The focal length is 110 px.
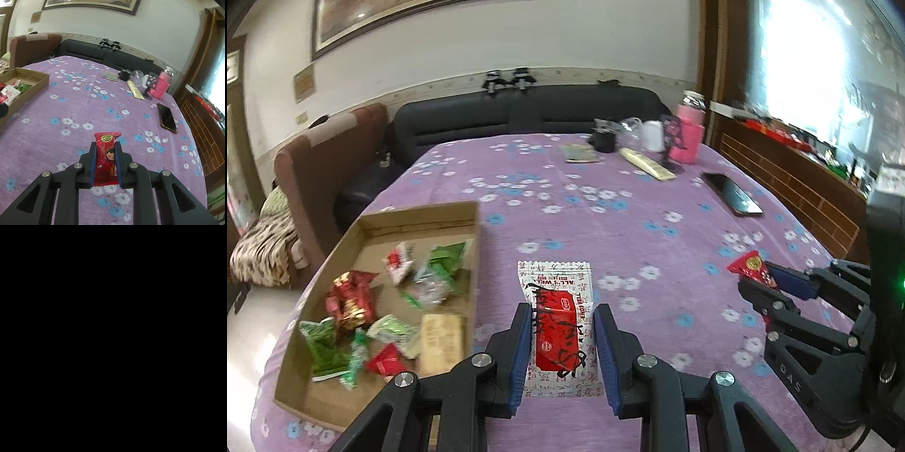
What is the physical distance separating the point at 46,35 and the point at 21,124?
1.689 meters

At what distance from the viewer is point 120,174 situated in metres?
0.070

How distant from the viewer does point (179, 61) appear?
1.415 meters

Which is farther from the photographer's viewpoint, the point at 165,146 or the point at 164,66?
the point at 164,66

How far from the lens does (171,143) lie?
0.288 m

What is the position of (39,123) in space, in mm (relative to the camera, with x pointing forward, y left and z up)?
(196, 162, -24)

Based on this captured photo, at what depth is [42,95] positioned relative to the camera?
271 millimetres

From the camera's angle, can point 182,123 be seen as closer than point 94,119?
No

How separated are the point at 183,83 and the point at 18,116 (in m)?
1.842

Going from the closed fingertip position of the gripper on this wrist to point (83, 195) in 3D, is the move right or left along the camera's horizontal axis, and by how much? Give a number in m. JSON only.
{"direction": "left", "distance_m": 0.036}

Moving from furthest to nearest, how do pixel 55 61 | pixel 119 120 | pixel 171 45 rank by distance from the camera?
pixel 171 45
pixel 55 61
pixel 119 120

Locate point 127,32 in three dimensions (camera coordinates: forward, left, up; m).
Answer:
(1.323, -0.263, 1.271)

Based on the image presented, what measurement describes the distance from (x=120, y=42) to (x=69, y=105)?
1.617 meters

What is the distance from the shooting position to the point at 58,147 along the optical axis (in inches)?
6.89

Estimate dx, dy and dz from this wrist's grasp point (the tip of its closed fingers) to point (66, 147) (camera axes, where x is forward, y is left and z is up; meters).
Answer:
(0.054, 0.079, -0.025)

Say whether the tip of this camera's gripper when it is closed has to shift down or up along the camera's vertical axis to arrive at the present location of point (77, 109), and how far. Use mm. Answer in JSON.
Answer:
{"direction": "up", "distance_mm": 49}

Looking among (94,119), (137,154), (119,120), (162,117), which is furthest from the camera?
(162,117)

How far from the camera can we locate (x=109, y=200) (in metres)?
0.127

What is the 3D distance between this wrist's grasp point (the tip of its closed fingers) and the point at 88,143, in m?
0.093

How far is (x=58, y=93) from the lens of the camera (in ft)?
0.998

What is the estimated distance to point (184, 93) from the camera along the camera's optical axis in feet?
4.146

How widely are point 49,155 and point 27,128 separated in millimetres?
87

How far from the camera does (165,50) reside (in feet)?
4.495

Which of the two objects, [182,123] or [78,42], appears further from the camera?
[78,42]

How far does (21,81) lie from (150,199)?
47.0 cm

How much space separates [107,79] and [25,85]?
0.378m

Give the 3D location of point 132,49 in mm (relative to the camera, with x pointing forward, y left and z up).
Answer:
(1476, -329, 1002)
